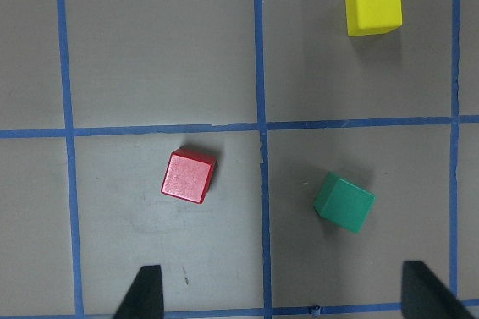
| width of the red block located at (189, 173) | 0.050 metres. |
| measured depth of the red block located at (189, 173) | 0.440 metres. |
